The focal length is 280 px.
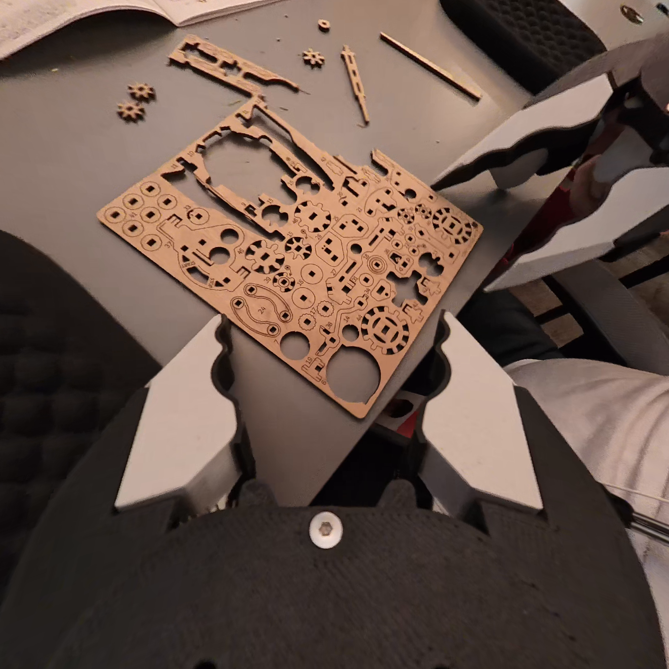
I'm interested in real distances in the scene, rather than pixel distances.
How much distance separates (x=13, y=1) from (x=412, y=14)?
305 millimetres

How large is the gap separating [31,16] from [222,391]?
261mm

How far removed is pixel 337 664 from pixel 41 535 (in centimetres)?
5.9

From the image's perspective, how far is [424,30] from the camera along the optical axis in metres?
0.27

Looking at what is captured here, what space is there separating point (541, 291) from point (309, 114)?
130.3 centimetres

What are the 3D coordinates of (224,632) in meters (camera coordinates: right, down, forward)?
(-0.016, 0.042, 0.040)

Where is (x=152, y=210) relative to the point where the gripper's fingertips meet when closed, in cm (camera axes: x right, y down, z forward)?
(-10.1, -5.5, 0.5)

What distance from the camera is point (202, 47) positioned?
0.20 m

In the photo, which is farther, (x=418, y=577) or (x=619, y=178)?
(x=619, y=178)

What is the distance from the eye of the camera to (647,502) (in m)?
0.15

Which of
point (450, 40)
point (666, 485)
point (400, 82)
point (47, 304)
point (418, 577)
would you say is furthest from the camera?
point (450, 40)

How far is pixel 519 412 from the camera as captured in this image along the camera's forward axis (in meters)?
0.08

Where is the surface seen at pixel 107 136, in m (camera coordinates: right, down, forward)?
(-0.135, -0.118, 0.167)

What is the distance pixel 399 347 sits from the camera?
0.553 feet

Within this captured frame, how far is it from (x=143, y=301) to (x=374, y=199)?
0.508ft

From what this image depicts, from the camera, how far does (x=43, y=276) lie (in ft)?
0.41

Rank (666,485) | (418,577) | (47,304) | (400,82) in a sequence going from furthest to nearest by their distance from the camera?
(400,82)
(666,485)
(47,304)
(418,577)

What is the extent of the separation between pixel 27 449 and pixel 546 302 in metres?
1.45

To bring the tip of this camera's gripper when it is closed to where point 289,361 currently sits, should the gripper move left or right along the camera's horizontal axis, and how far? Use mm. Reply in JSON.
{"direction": "left", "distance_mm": 23}

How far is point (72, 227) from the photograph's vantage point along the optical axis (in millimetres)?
148

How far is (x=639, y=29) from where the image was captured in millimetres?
369

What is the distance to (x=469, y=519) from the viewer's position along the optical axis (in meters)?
0.06

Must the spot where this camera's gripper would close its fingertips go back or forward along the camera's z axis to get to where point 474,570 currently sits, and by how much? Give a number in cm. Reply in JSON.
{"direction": "back", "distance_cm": 10.8}

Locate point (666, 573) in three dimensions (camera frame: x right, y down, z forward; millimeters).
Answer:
(153, 110, 129)

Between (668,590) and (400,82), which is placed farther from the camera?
(400,82)

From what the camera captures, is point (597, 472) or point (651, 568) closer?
point (651, 568)

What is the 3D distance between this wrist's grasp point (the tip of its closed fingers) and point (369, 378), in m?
0.04
